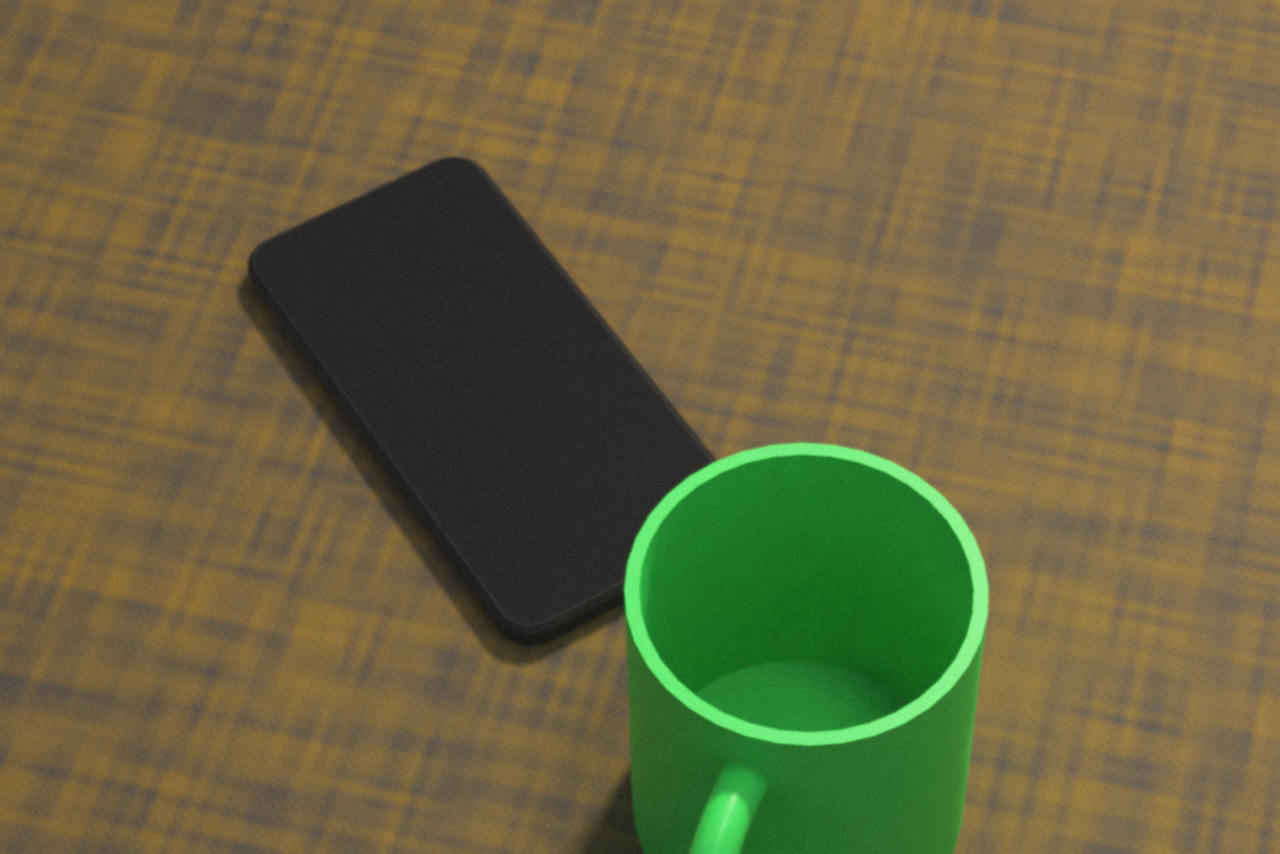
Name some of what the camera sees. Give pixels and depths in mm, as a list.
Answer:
- phone (482, 390): 817 mm

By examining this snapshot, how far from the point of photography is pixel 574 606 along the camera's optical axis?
778 mm

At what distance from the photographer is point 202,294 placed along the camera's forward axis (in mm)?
848

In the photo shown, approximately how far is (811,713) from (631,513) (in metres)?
0.069

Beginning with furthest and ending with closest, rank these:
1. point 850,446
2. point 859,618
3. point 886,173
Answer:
point 886,173, point 850,446, point 859,618

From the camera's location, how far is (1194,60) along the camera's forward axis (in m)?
0.892

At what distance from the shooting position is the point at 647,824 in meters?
0.732

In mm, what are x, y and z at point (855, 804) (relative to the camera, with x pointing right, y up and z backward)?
(45, -79, -685)

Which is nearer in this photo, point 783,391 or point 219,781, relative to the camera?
point 219,781

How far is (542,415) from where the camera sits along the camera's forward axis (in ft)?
2.665

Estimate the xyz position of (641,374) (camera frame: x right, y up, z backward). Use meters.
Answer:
(0.000, 0.013, -0.820)

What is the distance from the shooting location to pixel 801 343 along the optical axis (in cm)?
83.5

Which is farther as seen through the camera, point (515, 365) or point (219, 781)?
point (515, 365)

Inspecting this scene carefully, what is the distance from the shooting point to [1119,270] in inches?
33.38

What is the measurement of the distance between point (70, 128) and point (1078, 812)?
33.3 cm

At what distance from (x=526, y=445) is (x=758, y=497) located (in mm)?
105

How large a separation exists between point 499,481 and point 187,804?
0.111 metres

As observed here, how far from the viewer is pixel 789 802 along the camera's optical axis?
68.2 cm
